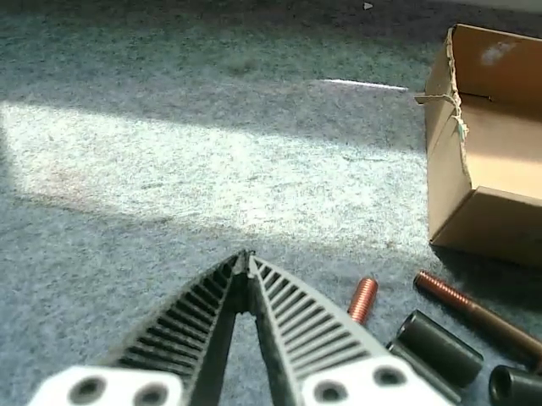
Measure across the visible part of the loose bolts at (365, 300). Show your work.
Real size ~ 1.0 cm
Opposite edges: (353, 295), (373, 303)
Size in pixels = sqrt((373 - 353)**2 + (303 - 295)**2) = 22 px
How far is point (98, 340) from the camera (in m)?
0.18
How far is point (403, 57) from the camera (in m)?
0.33
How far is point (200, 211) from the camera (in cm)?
22.4
